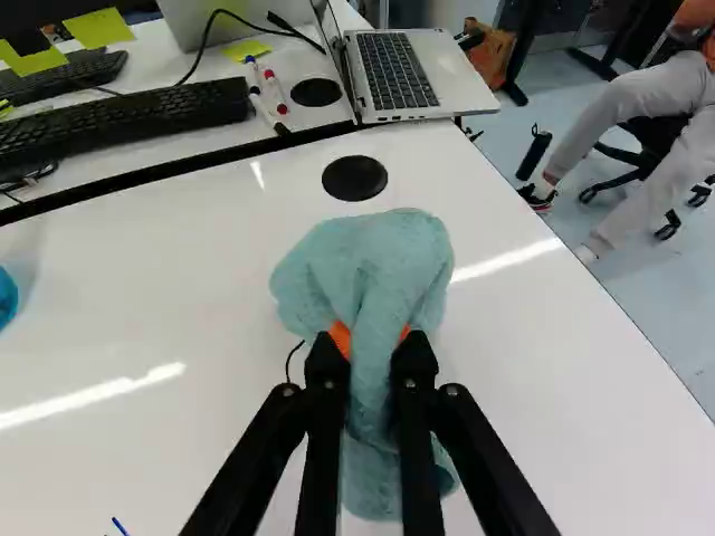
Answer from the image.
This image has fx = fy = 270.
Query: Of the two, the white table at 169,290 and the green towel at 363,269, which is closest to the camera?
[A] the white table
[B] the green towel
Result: B
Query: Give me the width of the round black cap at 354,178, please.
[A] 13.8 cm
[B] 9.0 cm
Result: B
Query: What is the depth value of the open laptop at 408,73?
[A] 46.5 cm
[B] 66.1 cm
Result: A
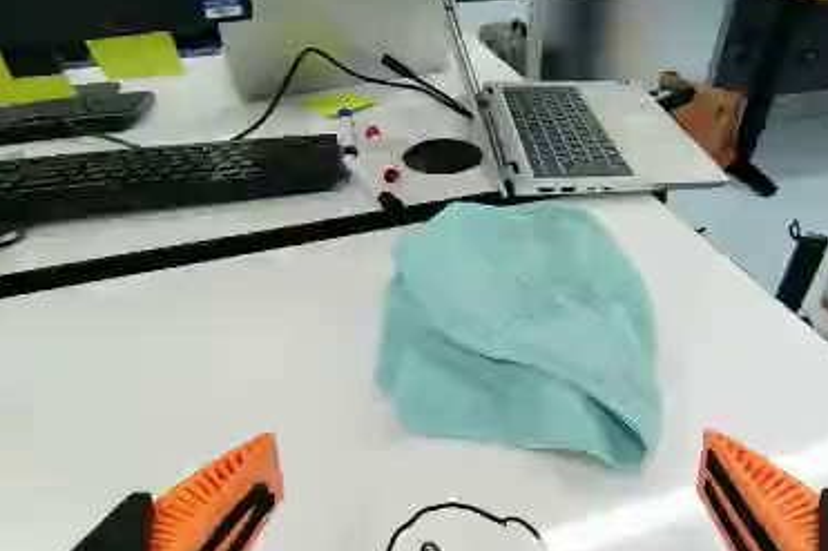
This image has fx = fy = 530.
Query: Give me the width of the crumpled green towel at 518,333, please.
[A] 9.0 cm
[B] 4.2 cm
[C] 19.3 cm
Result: C
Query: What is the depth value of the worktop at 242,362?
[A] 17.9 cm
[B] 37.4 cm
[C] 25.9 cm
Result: B
